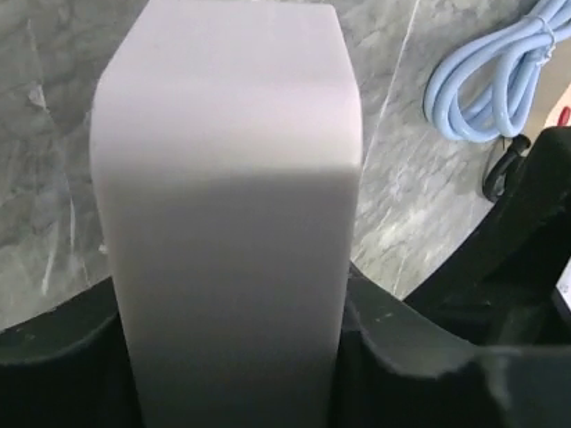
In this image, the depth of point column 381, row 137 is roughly 0.274 metres.
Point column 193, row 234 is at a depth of 0.069 metres.
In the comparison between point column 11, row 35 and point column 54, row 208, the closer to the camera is point column 11, row 35.
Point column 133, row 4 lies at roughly 0.151 metres from the camera.
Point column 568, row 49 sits 0.387 metres from the camera.
